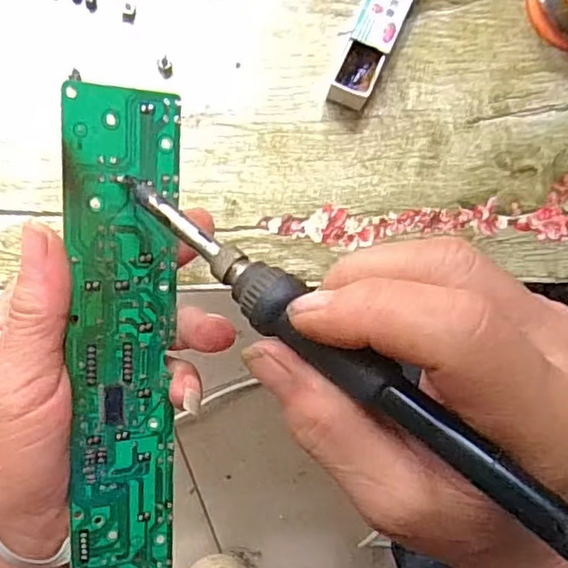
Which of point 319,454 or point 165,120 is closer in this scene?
point 319,454

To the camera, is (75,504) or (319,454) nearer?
(319,454)

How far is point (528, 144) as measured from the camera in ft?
1.14

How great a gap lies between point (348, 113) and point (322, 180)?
3.7 centimetres

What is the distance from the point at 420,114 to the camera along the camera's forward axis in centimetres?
33.8

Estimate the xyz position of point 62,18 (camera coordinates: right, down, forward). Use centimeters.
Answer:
(-11.2, -13.3, 30.8)

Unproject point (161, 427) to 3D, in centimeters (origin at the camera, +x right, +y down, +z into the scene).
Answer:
(-5.3, 6.2, 24.9)

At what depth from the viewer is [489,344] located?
157mm

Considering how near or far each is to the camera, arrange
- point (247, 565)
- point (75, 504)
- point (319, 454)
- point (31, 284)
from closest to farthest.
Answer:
point (319, 454) < point (31, 284) < point (75, 504) < point (247, 565)

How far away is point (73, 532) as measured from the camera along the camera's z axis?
0.23 metres

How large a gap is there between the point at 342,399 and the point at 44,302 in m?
0.11

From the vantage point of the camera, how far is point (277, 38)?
1.072 ft

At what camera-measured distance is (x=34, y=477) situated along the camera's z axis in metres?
0.21

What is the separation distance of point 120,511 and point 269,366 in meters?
0.11

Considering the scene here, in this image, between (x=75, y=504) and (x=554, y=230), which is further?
(x=554, y=230)

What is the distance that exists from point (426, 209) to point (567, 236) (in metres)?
0.08

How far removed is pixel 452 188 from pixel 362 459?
19.4 cm

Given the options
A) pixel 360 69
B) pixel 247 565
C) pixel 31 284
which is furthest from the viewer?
pixel 247 565

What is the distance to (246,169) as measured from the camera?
0.32 meters

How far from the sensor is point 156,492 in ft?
0.82

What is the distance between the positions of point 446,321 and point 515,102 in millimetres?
229

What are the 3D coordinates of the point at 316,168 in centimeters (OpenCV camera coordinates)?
(1.5, -5.9, 32.7)

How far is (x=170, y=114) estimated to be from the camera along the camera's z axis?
23.8cm
